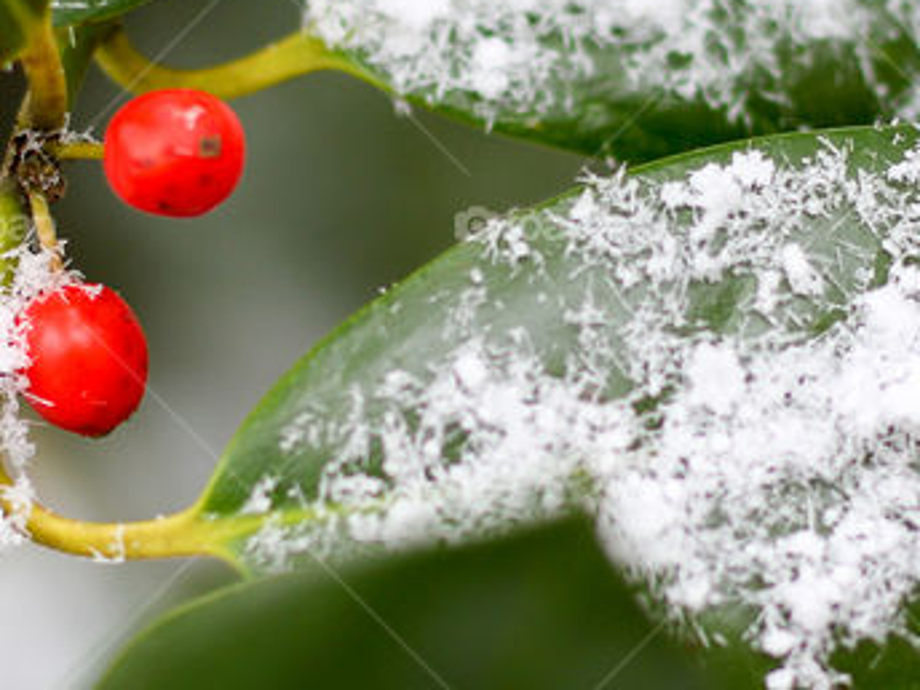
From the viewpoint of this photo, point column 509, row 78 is 11 centimeters away.
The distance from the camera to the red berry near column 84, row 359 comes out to 11 centimeters.
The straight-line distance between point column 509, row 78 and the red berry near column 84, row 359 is 3 centimeters.
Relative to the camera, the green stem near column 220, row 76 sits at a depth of 12 centimeters.
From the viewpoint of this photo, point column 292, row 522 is 10 centimeters away.
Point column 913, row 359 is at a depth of 10 centimeters.
